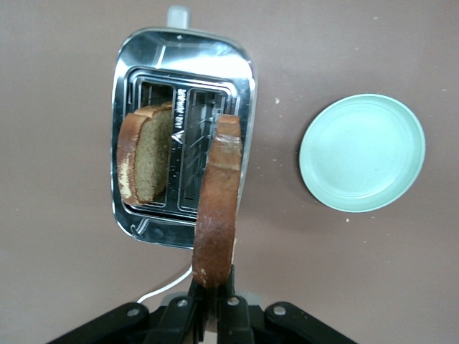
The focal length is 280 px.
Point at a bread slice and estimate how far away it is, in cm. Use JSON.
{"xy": [145, 132], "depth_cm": 27.8}
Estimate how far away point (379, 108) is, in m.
0.440
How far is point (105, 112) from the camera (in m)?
0.482
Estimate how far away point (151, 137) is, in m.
0.295
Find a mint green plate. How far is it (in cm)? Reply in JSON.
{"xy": [362, 150], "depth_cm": 46.7}
